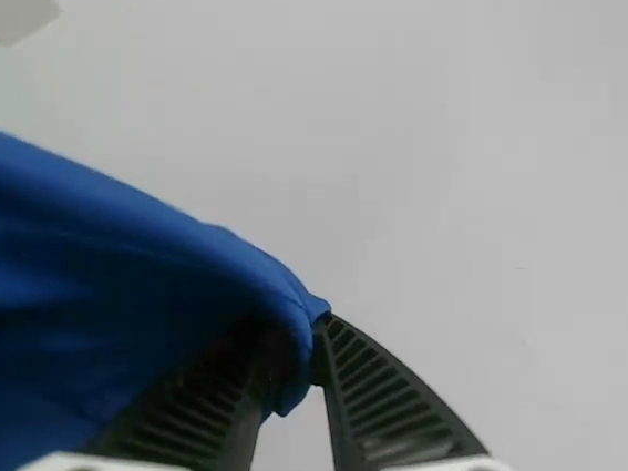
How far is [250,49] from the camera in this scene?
1.239 feet

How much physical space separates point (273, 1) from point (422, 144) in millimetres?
159

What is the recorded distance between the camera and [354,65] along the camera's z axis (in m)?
0.387

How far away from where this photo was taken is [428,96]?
1.291 ft

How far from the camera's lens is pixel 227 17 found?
377 mm

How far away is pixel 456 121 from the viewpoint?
0.396 meters

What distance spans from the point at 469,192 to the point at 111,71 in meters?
0.284

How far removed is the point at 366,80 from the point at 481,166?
0.379ft

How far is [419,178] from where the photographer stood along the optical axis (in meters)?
0.389

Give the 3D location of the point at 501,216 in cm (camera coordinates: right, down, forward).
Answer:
(15.1, -1.5, 39.7)

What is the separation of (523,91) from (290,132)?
19.7 centimetres

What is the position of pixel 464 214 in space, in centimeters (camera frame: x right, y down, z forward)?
(12.0, -1.7, 39.3)

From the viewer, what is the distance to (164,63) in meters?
0.370

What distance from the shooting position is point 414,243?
0.386m

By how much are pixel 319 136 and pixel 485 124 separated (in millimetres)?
137

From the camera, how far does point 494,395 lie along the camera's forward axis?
1.281 ft

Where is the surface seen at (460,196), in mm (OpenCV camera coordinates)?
(117, -31, 393)

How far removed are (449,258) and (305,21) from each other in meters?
0.216
